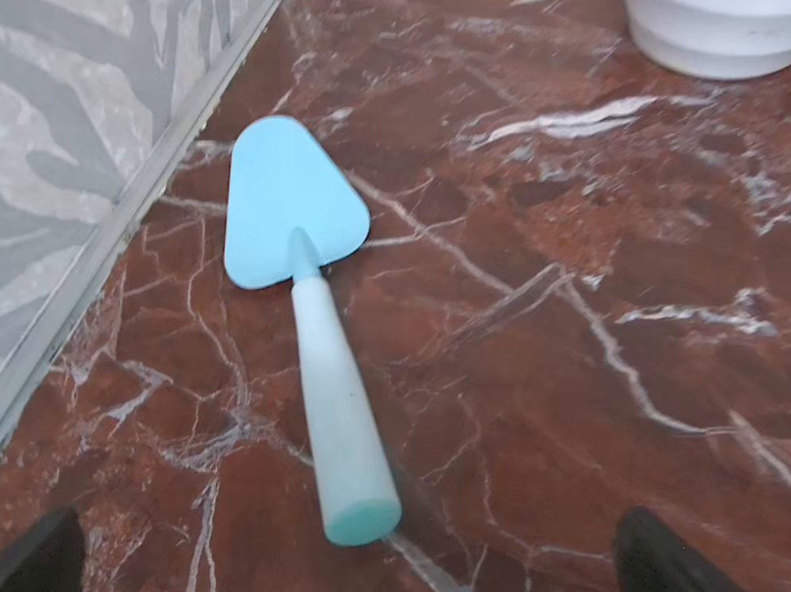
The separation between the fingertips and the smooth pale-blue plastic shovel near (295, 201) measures 7.4 in.
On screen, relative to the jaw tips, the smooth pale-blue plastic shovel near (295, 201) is higher.
